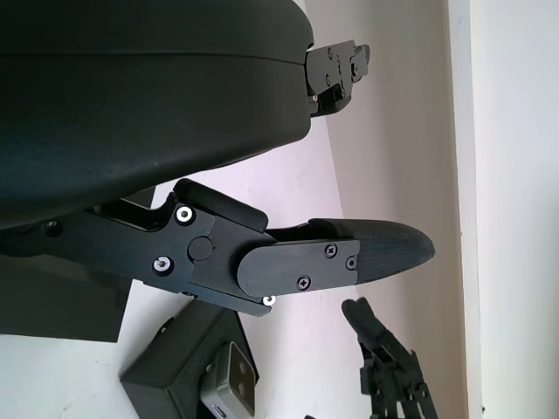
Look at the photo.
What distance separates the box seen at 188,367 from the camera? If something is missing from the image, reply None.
~17.8 centimetres

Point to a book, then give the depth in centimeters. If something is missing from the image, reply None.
None

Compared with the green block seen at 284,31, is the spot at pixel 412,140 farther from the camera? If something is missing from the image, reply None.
None

